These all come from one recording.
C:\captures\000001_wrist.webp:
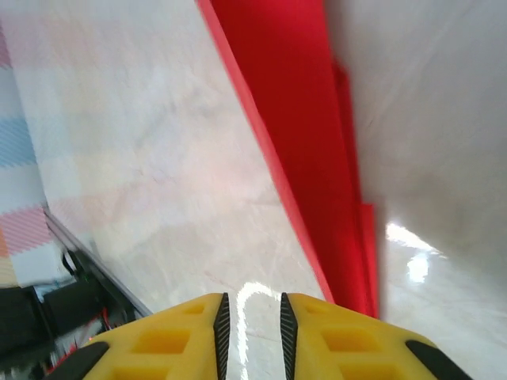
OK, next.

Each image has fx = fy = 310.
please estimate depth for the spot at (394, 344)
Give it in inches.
2.4 inches from the camera.
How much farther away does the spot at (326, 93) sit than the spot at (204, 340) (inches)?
Around 1.9 inches deeper.
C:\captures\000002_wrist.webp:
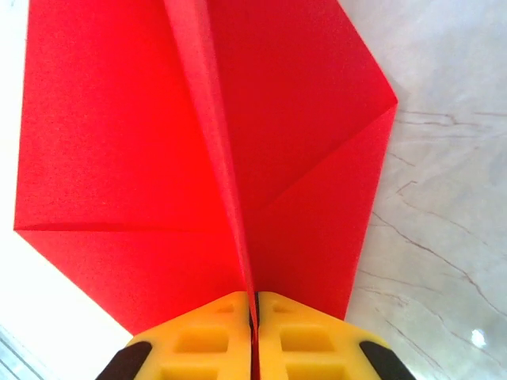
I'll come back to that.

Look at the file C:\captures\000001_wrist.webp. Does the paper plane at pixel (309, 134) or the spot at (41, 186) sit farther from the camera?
I think the spot at (41, 186).
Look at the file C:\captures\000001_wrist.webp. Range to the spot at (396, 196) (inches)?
Depth: 4.2 inches.
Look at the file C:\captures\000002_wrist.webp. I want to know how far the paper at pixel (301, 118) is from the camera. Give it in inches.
Looks like 3.1 inches.
